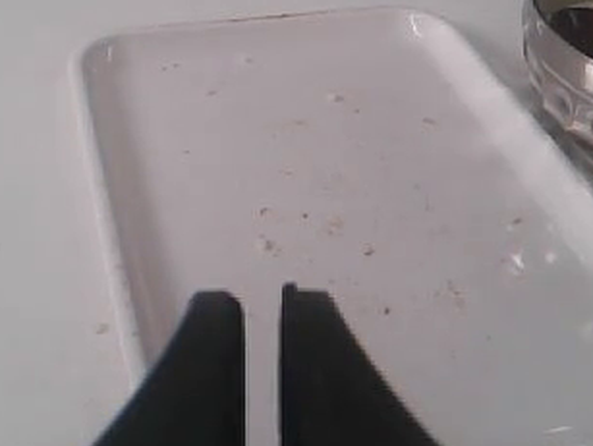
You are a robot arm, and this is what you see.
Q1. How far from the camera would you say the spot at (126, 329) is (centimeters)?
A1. About 36.9 centimeters.

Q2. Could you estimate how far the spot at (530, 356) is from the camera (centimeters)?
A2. About 40.7 centimeters.

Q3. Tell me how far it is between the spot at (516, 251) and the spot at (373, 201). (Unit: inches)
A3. About 2.7 inches.

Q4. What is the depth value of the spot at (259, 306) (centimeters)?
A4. About 40.8 centimeters.

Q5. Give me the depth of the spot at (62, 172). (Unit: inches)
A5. About 17.7 inches.

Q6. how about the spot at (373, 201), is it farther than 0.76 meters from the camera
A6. No.

